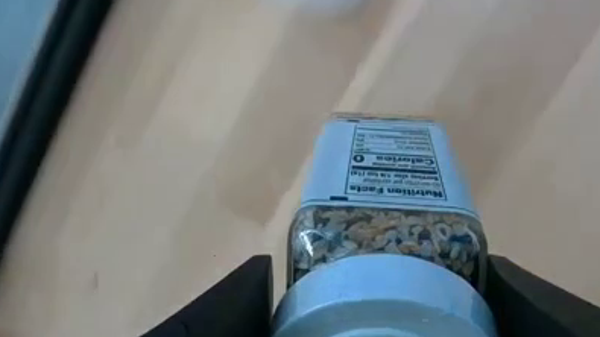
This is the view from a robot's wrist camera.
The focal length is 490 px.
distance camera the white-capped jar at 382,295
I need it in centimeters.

The white-capped jar at 382,295 sits about 7.5 cm away.

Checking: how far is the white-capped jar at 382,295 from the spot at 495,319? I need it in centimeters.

About 2.9 cm apart.

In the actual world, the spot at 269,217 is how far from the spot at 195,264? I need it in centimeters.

Roughly 5.8 cm in a straight line.

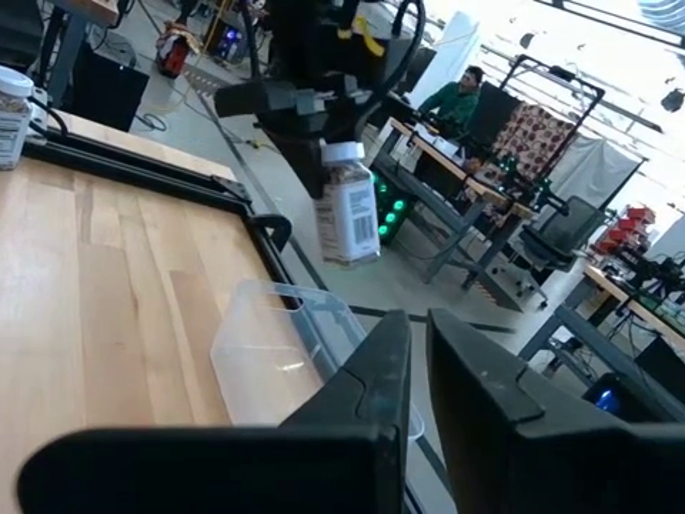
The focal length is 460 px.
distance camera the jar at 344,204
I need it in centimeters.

The jar at 344,204 sits about 39.6 cm away.

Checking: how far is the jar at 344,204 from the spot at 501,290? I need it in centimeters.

About 429.3 cm apart.

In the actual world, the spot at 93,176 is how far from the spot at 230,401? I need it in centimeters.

Roughly 39.4 cm in a straight line.

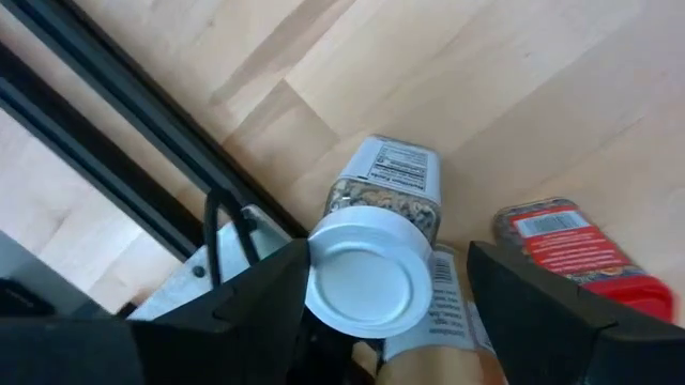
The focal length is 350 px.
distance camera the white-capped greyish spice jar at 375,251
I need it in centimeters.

The white-capped greyish spice jar at 375,251 sits about 10.3 cm away.

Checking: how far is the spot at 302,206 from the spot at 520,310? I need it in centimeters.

About 16.4 cm apart.

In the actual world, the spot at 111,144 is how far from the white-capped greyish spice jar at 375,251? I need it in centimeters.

Roughly 20.0 cm in a straight line.

